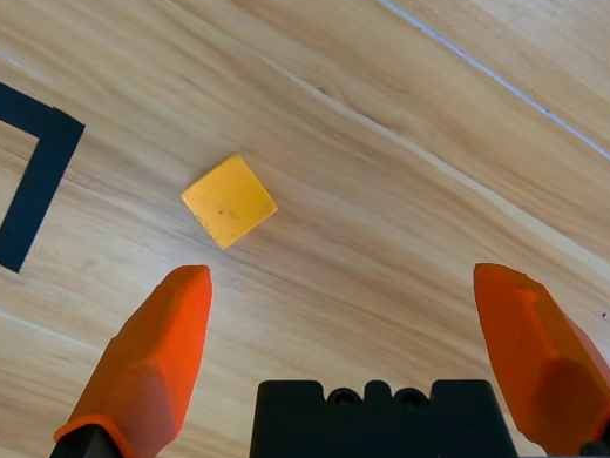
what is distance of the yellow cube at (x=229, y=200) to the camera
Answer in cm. Roughly 28.9 cm.
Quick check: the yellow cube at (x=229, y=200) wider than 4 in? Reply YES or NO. NO.
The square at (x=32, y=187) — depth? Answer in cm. Roughly 27.5 cm.
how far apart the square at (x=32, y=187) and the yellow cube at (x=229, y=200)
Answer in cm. Roughly 11.8 cm.
